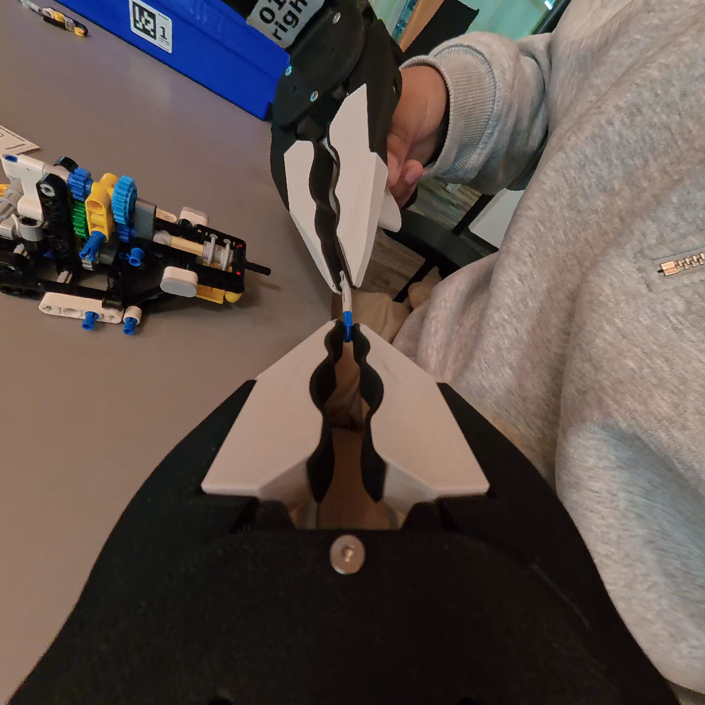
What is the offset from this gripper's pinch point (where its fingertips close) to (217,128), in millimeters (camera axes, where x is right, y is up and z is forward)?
(-152, 238, 180)

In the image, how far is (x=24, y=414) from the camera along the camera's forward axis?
0.12m

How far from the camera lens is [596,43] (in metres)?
0.21

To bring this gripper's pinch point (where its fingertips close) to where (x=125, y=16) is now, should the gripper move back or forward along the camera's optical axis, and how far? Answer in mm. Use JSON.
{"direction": "forward", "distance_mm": 169}

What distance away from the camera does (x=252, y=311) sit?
0.21 metres

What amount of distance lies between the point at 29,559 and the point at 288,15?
0.28m

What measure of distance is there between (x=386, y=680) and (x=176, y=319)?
19.0cm

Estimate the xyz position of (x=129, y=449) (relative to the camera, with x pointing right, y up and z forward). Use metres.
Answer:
(-0.100, -0.044, 0.133)

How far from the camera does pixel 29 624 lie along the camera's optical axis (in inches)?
3.74

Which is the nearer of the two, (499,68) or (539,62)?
(499,68)

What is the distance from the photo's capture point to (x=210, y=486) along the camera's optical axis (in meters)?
0.06

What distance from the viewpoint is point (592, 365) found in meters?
0.14

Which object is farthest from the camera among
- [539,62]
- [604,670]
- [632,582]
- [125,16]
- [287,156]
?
[125,16]

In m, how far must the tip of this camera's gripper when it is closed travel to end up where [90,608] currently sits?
0.13

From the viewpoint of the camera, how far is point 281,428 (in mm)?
78

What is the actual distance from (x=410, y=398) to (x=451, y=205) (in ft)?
11.43

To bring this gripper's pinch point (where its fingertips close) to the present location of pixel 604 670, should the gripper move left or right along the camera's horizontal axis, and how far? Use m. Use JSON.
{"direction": "right", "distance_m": 0.033}

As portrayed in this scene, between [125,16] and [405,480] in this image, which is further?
[125,16]

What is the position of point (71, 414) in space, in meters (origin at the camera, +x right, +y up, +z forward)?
(-0.124, -0.027, 0.130)

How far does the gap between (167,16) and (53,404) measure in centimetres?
43.9

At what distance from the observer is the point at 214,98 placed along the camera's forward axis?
370 millimetres

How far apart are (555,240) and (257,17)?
0.717 feet

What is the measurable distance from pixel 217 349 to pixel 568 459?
0.20 m

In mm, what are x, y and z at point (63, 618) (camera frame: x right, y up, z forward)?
(-96, -89, 99)

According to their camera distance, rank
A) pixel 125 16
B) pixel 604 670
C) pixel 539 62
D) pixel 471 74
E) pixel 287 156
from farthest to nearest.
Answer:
pixel 125 16 > pixel 539 62 > pixel 471 74 > pixel 287 156 > pixel 604 670

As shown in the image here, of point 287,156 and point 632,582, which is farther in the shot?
point 287,156

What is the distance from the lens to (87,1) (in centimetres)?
31.4
